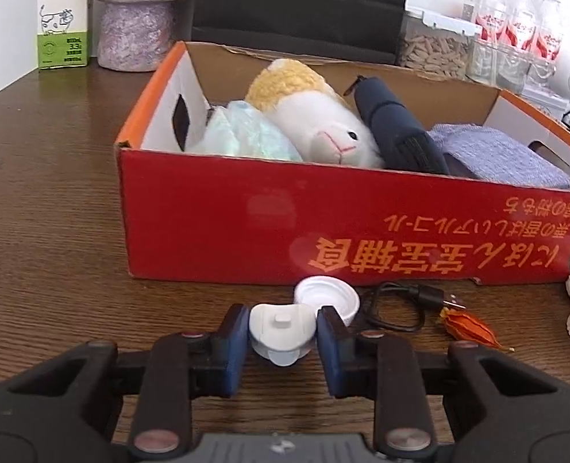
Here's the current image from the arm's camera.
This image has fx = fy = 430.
Along the camera's viewing axis, the point at (550, 303) is 22.8 cm out.
Taking depth into account, the point at (379, 170) and the point at (546, 83) are 60.6 cm apart.
Looking through the camera, the point at (48, 296) is about 18.4 cm away.
The distance from the camera to the point at (379, 170) is 17.5 cm.
Between the point at (335, 331) and the point at (303, 409), the one lying at greater depth is the point at (303, 409).
The scene depth at the point at (546, 83) is 58.3 cm.
